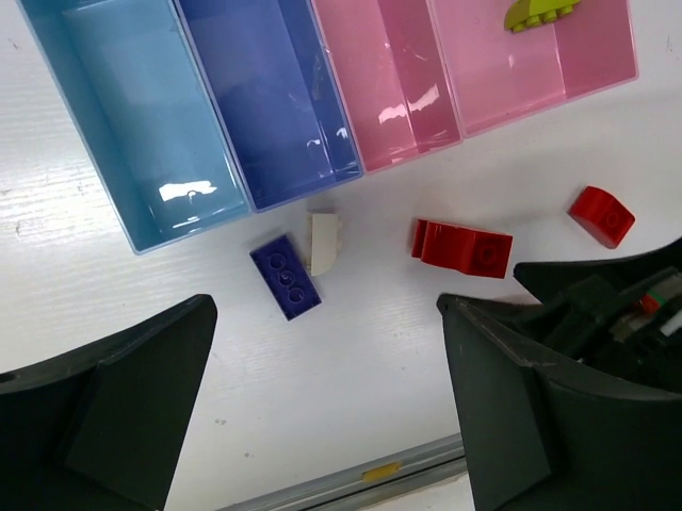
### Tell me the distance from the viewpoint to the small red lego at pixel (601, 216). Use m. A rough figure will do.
0.38 m

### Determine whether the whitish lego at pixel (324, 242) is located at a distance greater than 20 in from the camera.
No

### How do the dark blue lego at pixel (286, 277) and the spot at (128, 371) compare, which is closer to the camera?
The spot at (128, 371)

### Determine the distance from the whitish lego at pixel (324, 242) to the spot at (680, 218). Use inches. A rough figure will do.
15 in

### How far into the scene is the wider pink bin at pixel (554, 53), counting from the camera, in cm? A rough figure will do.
36 cm

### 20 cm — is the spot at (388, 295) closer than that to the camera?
No

